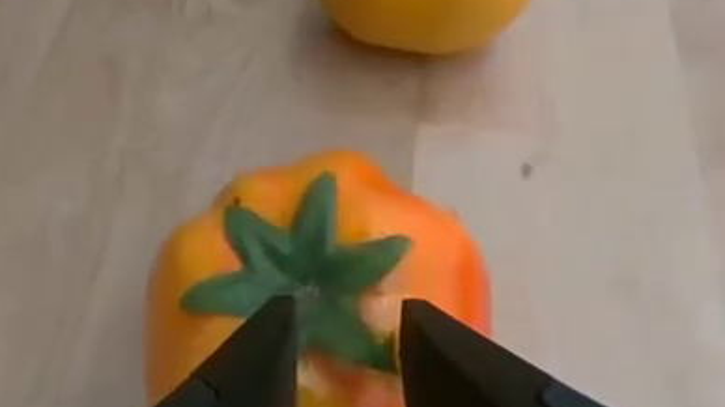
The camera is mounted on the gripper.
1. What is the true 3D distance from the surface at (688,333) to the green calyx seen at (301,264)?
12.3 centimeters
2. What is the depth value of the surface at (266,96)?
21.7 centimeters
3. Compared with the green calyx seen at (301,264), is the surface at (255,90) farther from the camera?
Yes
